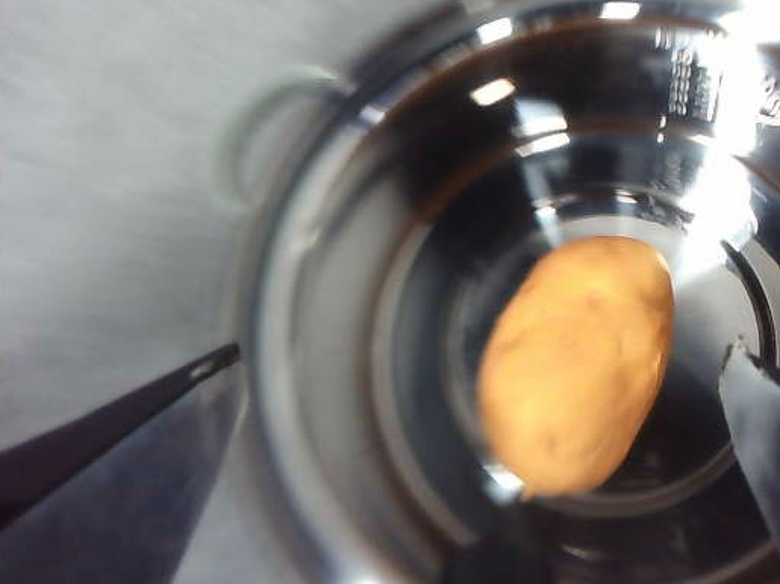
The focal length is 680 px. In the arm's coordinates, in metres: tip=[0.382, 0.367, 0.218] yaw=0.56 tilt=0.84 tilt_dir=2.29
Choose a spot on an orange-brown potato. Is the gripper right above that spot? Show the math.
Orange-brown potato: at (576, 360)
Spot straight below the gripper: (531, 442)
Offset right in the image: about 0.016 m
Offset up in the image: about 0.023 m
Image right, in the arm's axes = (cos(yaw), sin(yaw)) = (cos(0.56), sin(0.56)) = (0.847, 0.531)
Image up, in the arm's axes = (-sin(yaw), cos(yaw)) = (-0.531, 0.847)
Move = offset right * image right + offset up * image up = 0.016 * (0.847, 0.531) + 0.023 * (-0.531, 0.847) = (0.001, 0.028) m
New position = tip + move = (0.382, 0.367) + (0.001, 0.028) = (0.383, 0.395) m
Distance to move = sqrt(0.001^2 + 0.028^2) = 0.028 m
Lined up (within 0.02 m)? 0.028 >= 0.02, so no
